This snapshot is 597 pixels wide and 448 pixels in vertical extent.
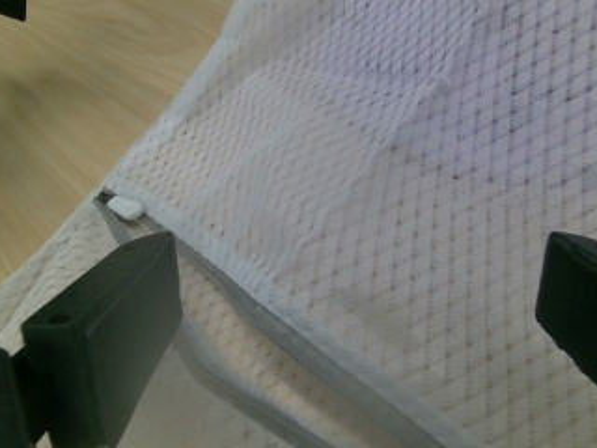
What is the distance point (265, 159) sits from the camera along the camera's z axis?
0.629ft

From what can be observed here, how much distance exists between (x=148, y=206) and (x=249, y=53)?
3.79 inches

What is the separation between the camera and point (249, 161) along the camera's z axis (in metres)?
0.195

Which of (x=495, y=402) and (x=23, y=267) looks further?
(x=23, y=267)

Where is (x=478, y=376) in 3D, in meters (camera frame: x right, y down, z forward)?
(0.056, 0.047, 0.122)

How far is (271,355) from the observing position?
0.150 meters

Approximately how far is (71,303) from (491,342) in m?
0.116

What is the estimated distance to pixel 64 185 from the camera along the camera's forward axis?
0.227m

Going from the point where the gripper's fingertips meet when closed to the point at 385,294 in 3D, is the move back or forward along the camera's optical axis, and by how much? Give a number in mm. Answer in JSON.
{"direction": "forward", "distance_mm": 31}

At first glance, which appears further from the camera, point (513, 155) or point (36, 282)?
point (36, 282)

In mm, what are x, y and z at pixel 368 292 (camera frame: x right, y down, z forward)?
(25, 25, 145)

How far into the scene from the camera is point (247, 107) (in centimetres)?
21.1

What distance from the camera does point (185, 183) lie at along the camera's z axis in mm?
204

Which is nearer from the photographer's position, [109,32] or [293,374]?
[293,374]

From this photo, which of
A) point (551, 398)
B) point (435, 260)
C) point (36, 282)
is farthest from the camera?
point (36, 282)

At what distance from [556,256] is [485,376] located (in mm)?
59

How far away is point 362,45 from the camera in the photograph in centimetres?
19.1

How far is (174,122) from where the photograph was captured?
0.229 metres

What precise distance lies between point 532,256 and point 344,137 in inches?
3.56

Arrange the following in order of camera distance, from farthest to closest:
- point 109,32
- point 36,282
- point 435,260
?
point 109,32 > point 36,282 > point 435,260

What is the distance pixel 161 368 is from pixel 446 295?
0.362ft

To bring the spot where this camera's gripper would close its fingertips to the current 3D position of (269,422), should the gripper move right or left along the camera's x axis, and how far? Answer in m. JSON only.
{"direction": "left", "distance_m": 0.025}

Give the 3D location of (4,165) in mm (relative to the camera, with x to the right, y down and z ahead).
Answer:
(-176, -35, 251)

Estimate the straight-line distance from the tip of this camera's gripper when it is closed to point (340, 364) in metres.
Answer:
0.048

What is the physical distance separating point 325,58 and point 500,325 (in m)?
0.147

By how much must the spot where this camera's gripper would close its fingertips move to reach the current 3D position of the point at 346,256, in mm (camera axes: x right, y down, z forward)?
(3, 4, 42)

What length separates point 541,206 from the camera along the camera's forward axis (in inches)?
5.45
